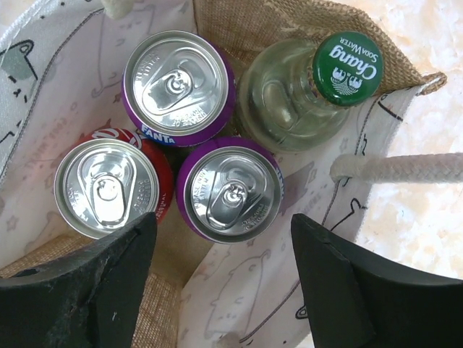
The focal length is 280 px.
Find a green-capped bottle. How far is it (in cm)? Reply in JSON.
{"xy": [348, 67], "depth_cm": 9.8}
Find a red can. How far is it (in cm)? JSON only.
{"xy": [108, 188], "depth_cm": 14.7}
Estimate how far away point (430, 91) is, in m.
0.120
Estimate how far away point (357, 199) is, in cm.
11.9
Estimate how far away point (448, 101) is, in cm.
28.7
